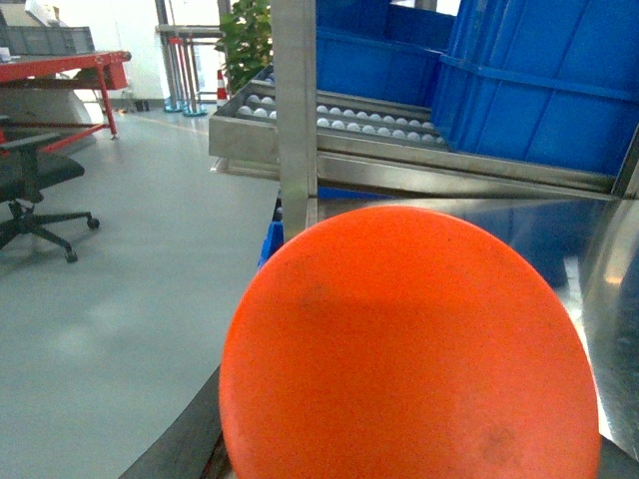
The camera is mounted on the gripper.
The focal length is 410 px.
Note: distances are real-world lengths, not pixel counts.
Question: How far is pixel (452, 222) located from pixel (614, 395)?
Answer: Around 373 mm.

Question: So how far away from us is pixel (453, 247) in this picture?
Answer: 72 mm from the camera.

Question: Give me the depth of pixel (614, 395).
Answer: That's 342 mm.

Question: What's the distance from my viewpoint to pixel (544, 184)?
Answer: About 766 mm from the camera.

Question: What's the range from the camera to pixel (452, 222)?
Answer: I'd estimate 76 mm.

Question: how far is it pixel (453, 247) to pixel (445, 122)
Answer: About 928 mm apart.

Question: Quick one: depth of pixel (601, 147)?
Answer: About 779 mm from the camera.

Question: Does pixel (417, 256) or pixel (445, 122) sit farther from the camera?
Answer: Probably pixel (445, 122).

